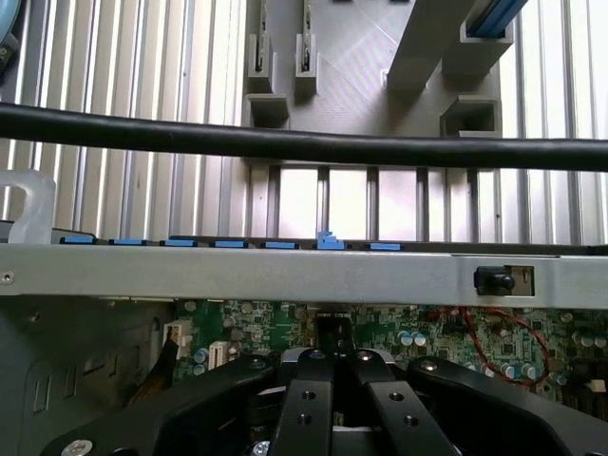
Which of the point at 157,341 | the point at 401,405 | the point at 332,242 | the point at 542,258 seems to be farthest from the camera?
the point at 157,341

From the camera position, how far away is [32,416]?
147 mm

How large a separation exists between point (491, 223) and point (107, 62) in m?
0.342

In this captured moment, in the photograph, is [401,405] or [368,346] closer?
[401,405]

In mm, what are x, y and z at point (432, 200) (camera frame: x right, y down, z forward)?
(103, -25, 297)

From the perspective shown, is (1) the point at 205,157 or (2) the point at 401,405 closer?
(2) the point at 401,405

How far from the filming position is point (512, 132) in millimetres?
301

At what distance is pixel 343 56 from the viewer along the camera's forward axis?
11.91 inches

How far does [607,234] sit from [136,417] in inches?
13.68

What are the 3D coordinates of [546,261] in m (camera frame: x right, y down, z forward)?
(0.080, 0.010, 0.121)

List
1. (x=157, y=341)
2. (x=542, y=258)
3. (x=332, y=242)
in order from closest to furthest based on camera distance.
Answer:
(x=542, y=258)
(x=332, y=242)
(x=157, y=341)

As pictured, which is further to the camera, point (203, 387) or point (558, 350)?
point (558, 350)

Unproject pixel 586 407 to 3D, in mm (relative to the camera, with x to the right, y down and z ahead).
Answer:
(192, 119, 251)

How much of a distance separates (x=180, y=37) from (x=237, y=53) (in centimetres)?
5.0

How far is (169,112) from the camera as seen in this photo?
305 millimetres

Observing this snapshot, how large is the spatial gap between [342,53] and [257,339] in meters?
0.234

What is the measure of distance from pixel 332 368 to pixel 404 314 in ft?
0.570

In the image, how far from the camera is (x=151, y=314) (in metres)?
0.252

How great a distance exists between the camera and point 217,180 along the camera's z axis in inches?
11.80

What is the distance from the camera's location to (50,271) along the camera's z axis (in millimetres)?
123

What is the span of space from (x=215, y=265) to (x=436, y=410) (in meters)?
0.079

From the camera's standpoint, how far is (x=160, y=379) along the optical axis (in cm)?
20.7

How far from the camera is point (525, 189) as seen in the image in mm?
296
